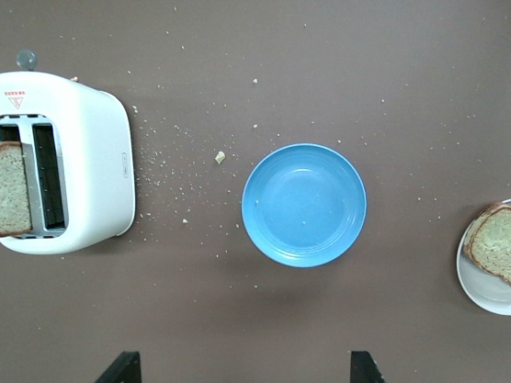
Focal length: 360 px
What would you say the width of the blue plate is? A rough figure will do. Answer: My estimate is 20 cm.
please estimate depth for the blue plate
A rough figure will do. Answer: Roughly 58 cm.
